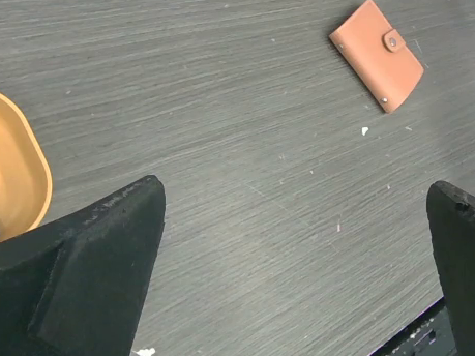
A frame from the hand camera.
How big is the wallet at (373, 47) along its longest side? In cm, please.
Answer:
It's 10.5 cm long.
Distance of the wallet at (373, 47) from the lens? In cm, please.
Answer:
Roughly 47.2 cm from the viewpoint.
